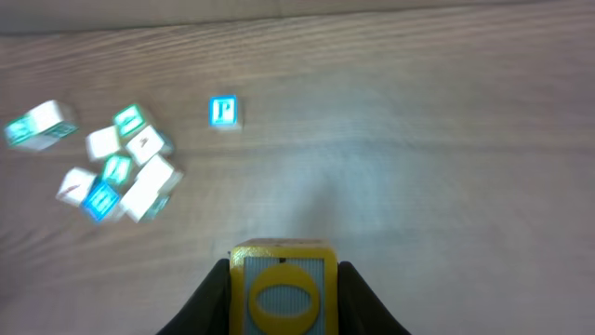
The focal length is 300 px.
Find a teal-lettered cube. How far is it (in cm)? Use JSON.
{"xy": [118, 166], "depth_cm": 33.1}
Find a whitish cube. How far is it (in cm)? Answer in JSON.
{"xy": [79, 180], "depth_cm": 33.3}
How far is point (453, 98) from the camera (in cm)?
33.5
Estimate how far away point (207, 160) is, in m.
0.35
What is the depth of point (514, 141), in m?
0.32
